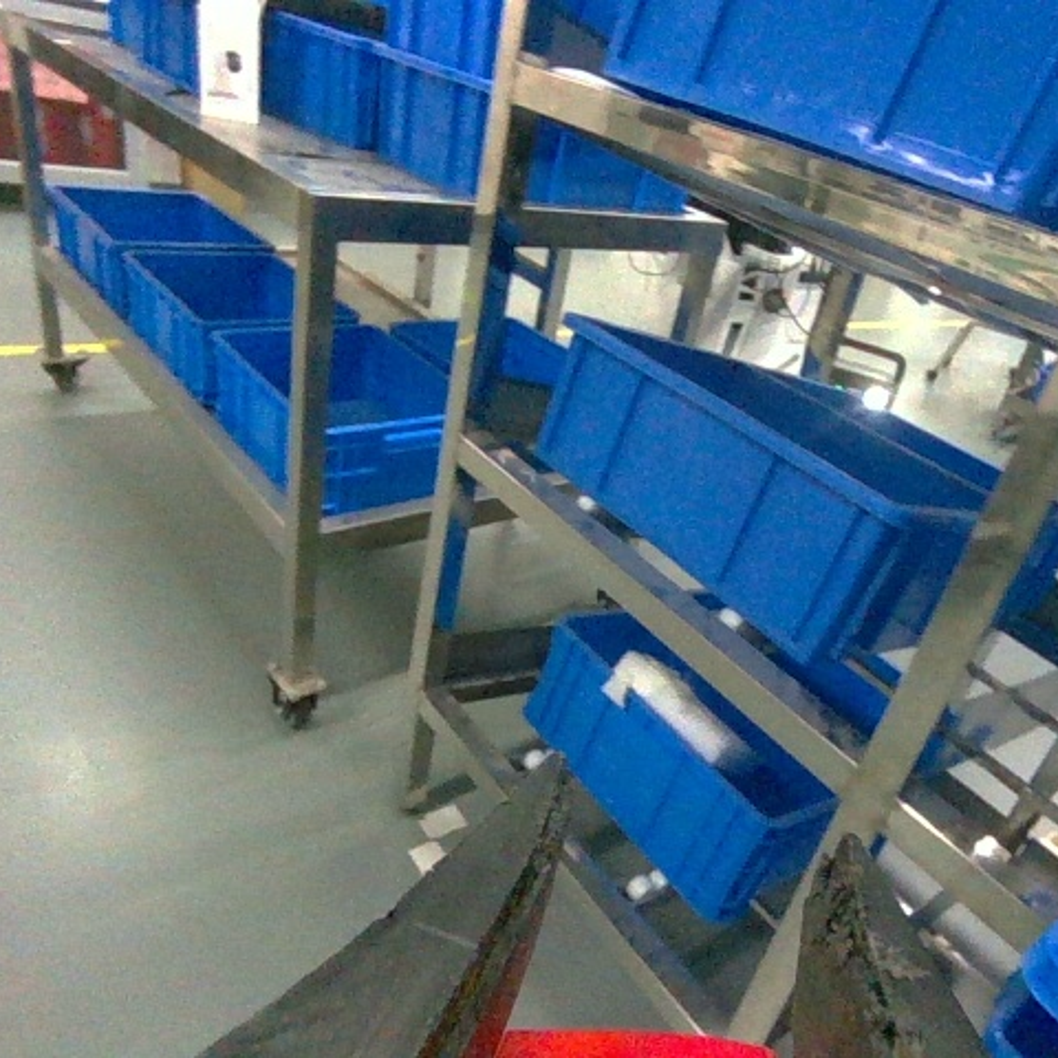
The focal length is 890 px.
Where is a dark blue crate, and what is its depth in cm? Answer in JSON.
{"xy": [737, 832], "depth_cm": 100.8}
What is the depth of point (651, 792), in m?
1.106
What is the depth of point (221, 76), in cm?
147.3
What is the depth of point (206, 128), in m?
1.312
